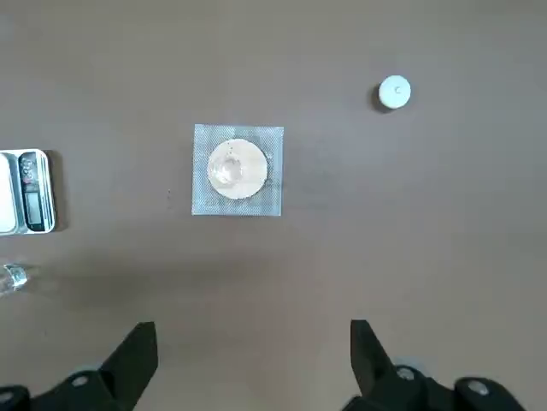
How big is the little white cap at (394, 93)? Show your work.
Real size ≈ 5.2 cm
Edges: (394, 75), (394, 108)
Size in pixels = 108 - 75 = 33 px
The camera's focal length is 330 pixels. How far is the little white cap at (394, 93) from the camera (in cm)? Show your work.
Distance = focal length * real size / size in pixels = 330 * 5.2 / 33 = 52.0 cm
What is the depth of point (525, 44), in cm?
55.9
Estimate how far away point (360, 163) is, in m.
0.585
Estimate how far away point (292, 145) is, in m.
0.584
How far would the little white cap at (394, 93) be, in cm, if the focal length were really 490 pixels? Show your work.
Distance = focal length * real size / size in pixels = 490 * 5.2 / 33 = 77.2 cm
